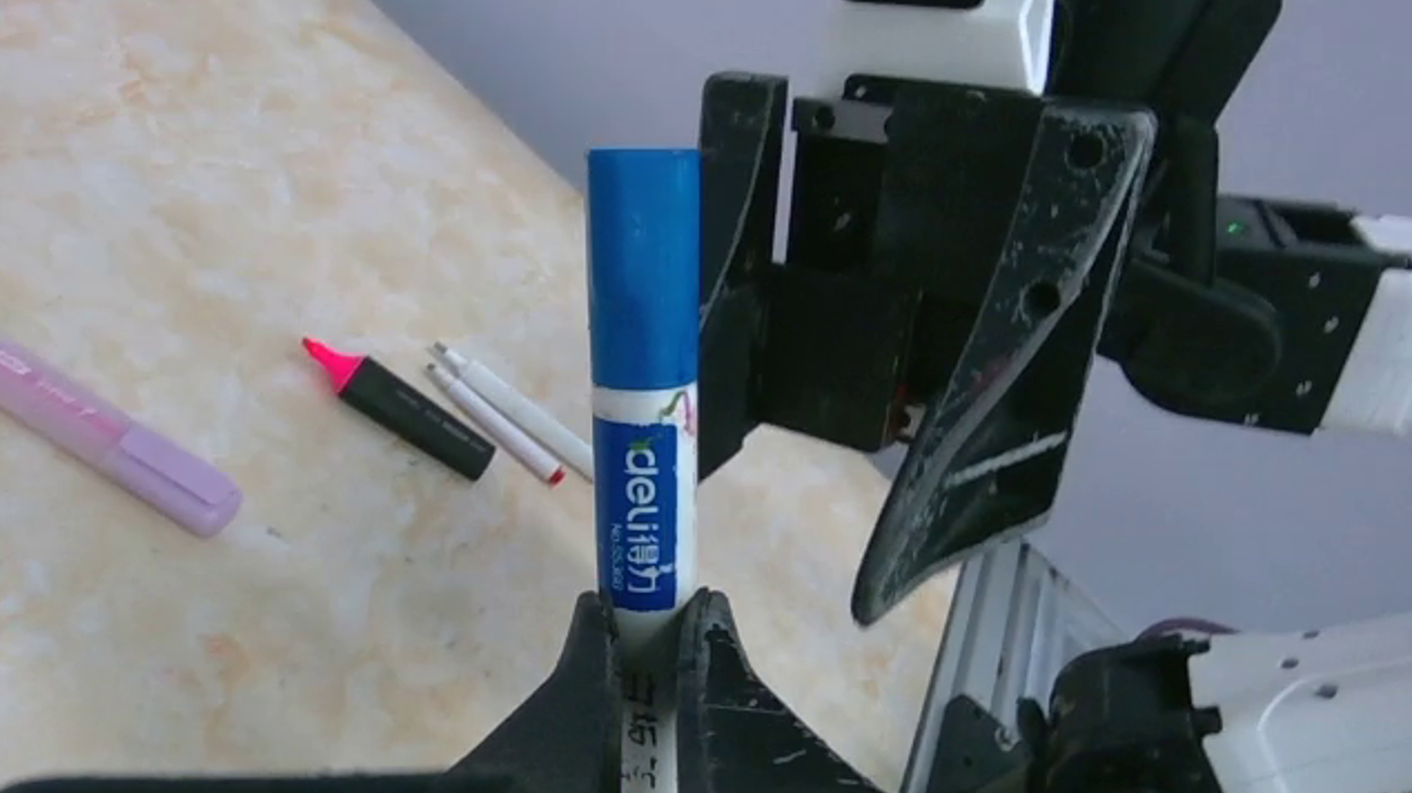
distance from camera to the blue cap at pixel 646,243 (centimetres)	12.2
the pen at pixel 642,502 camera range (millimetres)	129
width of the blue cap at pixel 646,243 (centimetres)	1.4
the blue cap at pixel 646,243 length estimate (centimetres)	3.0
